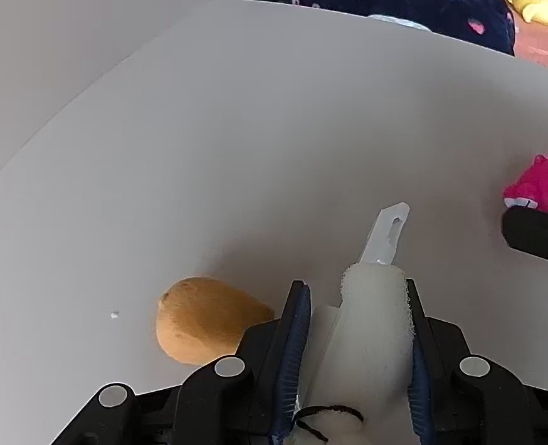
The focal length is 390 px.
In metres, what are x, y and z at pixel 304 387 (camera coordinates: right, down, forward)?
(0.006, 0.042, 0.092)

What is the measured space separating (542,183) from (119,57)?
335 mm

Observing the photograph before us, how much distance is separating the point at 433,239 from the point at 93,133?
0.750 ft

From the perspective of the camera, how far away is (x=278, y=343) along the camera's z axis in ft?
0.29

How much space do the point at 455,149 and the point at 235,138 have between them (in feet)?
0.43

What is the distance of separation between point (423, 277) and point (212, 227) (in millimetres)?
102

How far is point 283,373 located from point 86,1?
30.5 centimetres

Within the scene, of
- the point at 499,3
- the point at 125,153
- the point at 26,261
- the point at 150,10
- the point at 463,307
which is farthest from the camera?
the point at 499,3

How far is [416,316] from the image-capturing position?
0.10 meters

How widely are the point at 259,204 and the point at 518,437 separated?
160 millimetres

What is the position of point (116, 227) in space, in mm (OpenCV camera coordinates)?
(-84, 3, 193)

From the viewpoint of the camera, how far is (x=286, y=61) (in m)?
0.28

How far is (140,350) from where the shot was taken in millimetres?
152

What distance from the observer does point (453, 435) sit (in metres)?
0.06

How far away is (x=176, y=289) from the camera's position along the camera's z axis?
0.13 meters

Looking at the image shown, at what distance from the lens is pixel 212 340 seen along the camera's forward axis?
0.12 meters

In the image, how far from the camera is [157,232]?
189 millimetres

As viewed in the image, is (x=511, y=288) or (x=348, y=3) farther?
(x=348, y=3)

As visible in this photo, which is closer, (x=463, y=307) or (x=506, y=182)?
(x=463, y=307)

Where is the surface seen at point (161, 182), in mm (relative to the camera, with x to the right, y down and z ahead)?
(-64, -22, 210)

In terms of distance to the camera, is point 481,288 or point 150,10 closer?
point 481,288

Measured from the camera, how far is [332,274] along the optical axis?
0.17m

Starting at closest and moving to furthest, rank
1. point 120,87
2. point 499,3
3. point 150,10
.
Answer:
1. point 120,87
2. point 150,10
3. point 499,3
